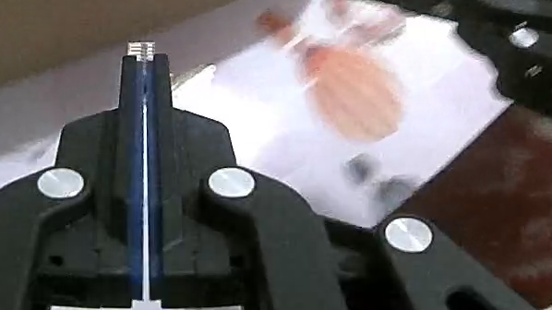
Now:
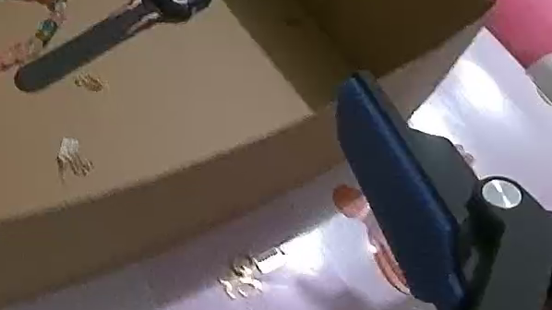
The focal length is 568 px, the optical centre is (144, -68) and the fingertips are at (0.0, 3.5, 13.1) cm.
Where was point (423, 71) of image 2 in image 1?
out of view
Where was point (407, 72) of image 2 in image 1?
out of view
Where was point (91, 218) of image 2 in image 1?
out of view
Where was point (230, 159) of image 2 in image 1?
out of view
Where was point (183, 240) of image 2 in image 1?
[89, 48]
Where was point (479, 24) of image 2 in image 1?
out of view
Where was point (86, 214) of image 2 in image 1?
out of view
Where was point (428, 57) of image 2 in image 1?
out of view
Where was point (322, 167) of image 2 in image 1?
out of view
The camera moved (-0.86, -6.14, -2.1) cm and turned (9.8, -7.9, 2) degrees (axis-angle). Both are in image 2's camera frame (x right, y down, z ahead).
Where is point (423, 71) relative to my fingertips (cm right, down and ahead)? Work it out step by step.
In image 1: out of view, so can't triangulate
Depth by eye: about 25.5 cm
Right of the camera: about 14.0 cm
Down from the camera: about 7.0 cm
From the fingertips = (right, down, depth) - fingertips = (14.0, 7.0, 25.5) - (0.0, 3.5, 13.1) = (14.0, 3.5, 12.4) cm
If I closed now, would that point be between the fingertips? no
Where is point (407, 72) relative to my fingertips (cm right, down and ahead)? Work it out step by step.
In image 1: out of view, so can't triangulate
Depth by eye: about 23.5 cm
Right of the camera: about 12.0 cm
Down from the camera: about 6.4 cm
From the fingertips = (right, down, depth) - fingertips = (12.0, 6.4, 23.5) - (0.0, 3.5, 13.1) = (12.0, 2.9, 10.4) cm
If I closed now, would that point be between the fingertips? no
